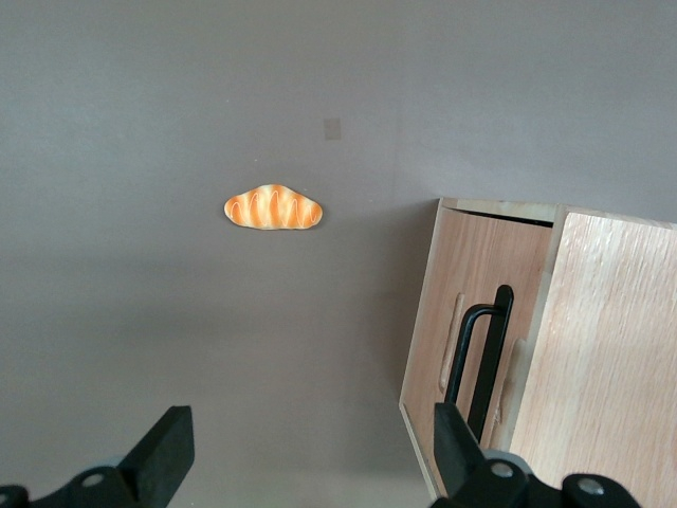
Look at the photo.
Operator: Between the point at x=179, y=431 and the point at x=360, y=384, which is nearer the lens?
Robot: the point at x=179, y=431
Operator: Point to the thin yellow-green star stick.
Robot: no thin yellow-green star stick in view
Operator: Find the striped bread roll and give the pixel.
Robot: x=274, y=206
